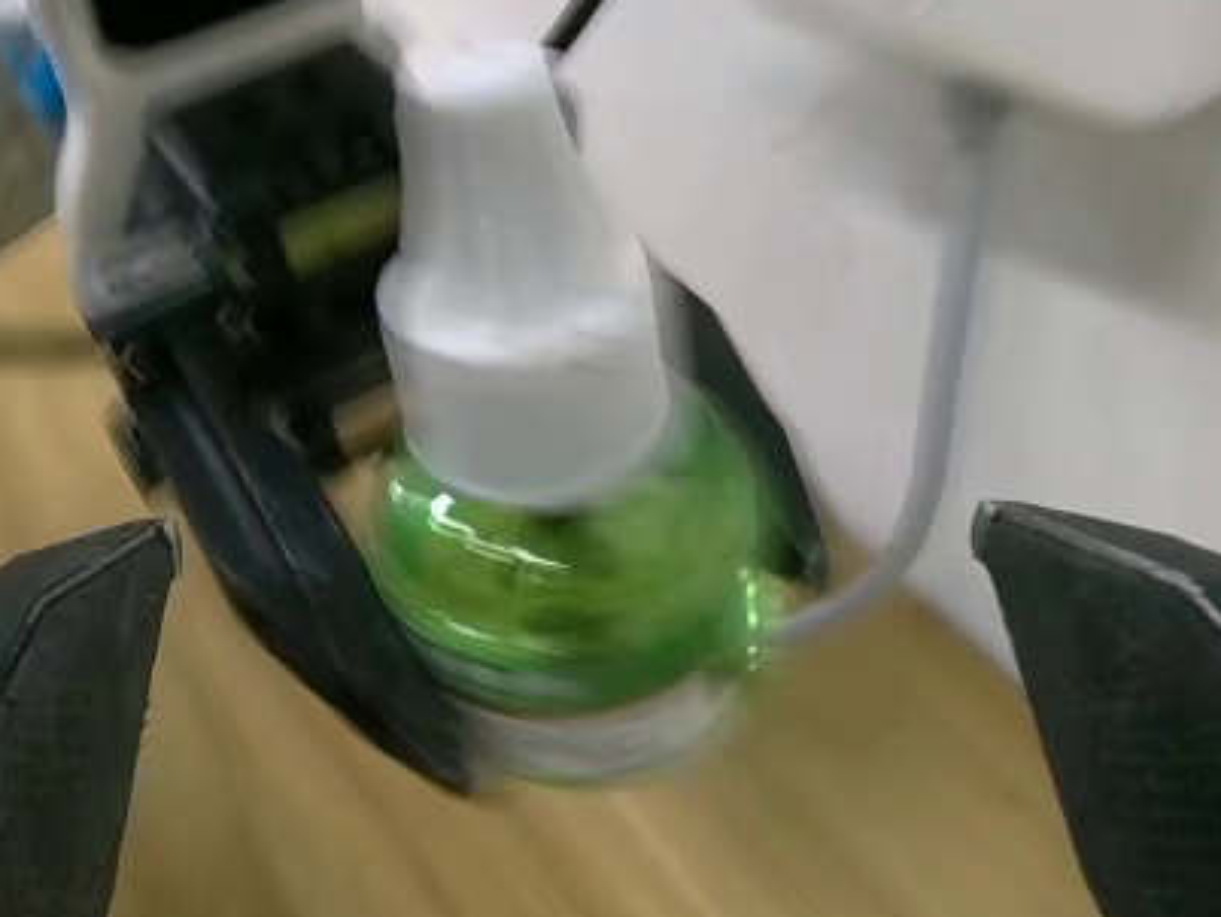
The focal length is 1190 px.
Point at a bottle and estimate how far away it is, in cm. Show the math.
Position in the image: (563, 532)
Edges: (404, 211), (686, 756)
Size in the image = √((686 − 404)² + (756 − 211)²) = 614 px
Physical size ≈ 7.0 cm
Depth = focal length × physical size ÷ size in the image = 1190 × 7.0 ÷ 614 = 13.6 cm
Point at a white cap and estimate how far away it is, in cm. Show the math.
Position in the image: (517, 305)
Edges: (469, 43), (553, 506)
Size in the image = √((553 − 469)² + (506 − 43)²) = 471 px
Physical size ≈ 4.8 cm
Depth = focal length × physical size ÷ size in the image = 1190 × 4.8 ÷ 471 = 12.1 cm
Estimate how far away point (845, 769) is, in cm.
30.4
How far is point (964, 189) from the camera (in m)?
0.285
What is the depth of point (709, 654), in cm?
13.3
